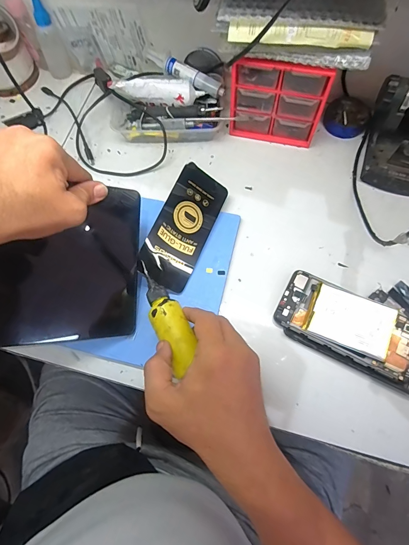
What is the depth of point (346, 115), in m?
0.469
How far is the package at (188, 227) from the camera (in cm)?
40.2
